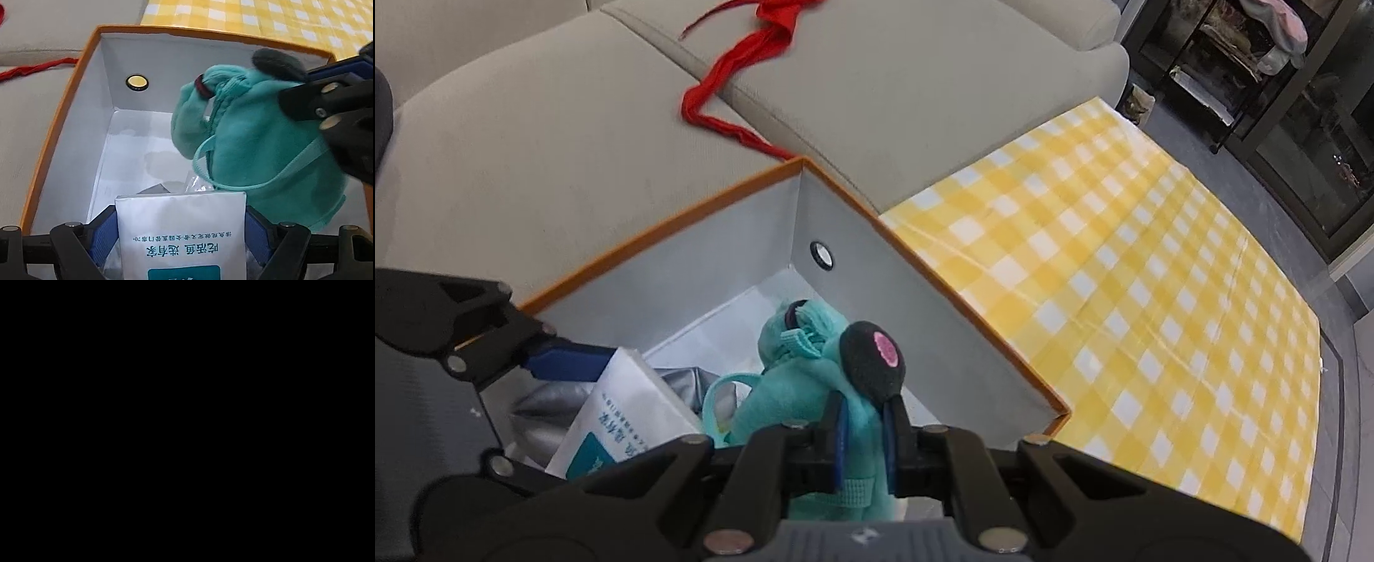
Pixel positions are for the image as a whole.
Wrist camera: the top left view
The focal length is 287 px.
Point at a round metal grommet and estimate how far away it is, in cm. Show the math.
Position in the image: (138, 81)
Edges: (125, 82), (148, 82)
Apparent span = 148 - 125 = 23 px
Actual span: about 2.4 cm
Depth = focal length * actual span / apparent span = 287 * 2.4 / 23 = 29.9 cm
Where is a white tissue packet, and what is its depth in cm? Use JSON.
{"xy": [181, 232], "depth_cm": 13.6}
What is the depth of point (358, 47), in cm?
43.3
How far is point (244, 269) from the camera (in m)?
0.133
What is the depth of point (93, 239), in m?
0.103
